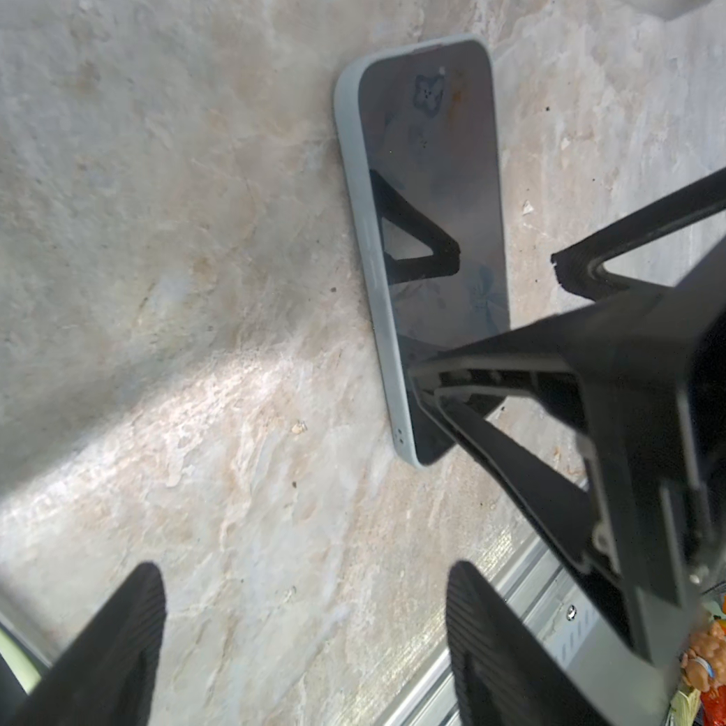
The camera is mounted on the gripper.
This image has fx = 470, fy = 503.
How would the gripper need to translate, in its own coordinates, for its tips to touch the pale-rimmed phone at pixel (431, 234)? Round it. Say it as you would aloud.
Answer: five centimetres right; three centimetres up; eleven centimetres forward
